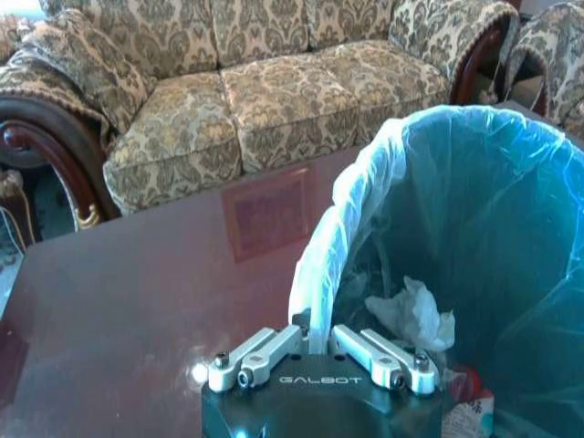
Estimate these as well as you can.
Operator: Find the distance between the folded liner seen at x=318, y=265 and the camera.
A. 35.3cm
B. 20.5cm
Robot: B.
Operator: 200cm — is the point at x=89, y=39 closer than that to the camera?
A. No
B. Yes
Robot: B.
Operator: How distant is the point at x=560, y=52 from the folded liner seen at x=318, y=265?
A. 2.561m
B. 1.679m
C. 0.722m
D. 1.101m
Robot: B.
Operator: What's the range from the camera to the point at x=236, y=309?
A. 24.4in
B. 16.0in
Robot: A.
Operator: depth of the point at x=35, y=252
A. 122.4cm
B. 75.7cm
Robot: B.
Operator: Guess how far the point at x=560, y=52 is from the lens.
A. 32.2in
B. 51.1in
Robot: B.
